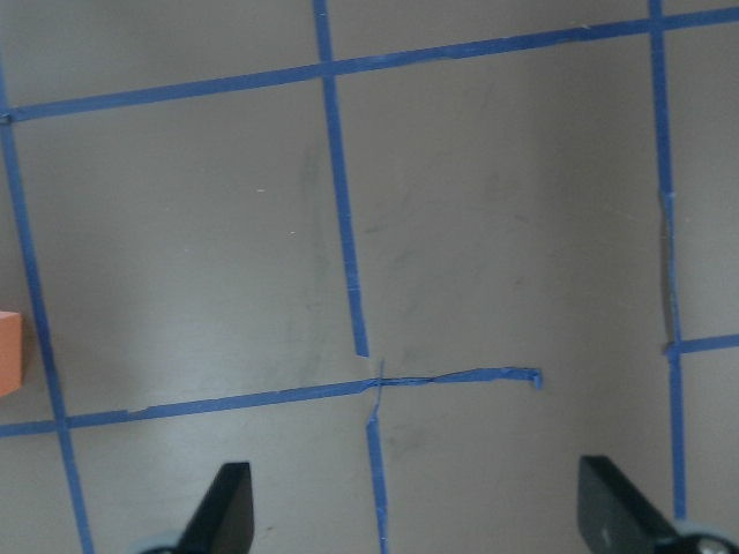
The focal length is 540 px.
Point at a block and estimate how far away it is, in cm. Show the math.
Pixel: (12, 375)
Endpoints: (10, 313), (10, 391)
Apparent size = 391 - 313 = 78 px
Real size ≈ 6.1 cm
Depth = focal length · real size / apparent size = 540 · 6.1 / 78 = 42.2 cm
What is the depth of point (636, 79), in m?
0.381
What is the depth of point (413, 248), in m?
0.401
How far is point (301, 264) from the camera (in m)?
0.404
